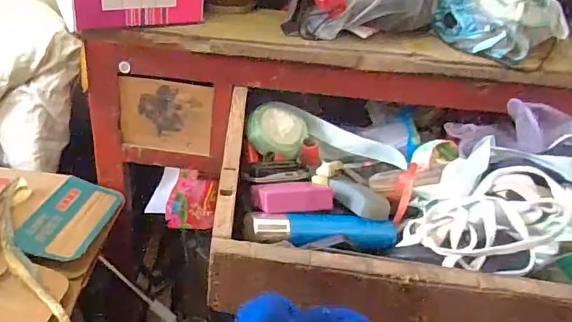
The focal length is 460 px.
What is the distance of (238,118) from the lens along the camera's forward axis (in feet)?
1.831

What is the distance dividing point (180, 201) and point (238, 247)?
1.519ft

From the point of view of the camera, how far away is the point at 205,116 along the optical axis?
2.056 feet

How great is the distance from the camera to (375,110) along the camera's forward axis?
2.389 feet

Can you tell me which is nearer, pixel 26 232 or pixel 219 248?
pixel 219 248

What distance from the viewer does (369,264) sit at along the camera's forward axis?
44.4 centimetres

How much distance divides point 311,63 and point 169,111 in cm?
20.4

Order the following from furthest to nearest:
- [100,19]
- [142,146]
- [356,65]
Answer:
[142,146], [356,65], [100,19]

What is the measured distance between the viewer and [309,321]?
0.274 meters

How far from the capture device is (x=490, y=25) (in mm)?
566

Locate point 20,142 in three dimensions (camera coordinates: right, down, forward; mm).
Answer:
(-498, -34, 791)

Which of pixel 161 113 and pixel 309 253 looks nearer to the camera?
pixel 309 253

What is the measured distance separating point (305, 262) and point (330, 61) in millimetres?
255

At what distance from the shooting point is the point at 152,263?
1.145 metres

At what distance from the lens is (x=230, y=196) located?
18.44 inches

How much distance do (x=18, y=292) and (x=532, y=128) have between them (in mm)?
608

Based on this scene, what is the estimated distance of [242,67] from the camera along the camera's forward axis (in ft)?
1.921

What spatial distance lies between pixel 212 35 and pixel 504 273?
15.31 inches

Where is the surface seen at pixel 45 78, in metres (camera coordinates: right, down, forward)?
(-0.439, -0.151, 0.773)

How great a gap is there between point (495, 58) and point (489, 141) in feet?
0.334

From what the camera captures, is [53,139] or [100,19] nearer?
[100,19]

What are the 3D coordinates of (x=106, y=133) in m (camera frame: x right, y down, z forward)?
(-0.263, -0.040, 0.636)

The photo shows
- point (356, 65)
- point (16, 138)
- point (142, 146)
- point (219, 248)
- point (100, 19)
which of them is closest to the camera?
point (219, 248)
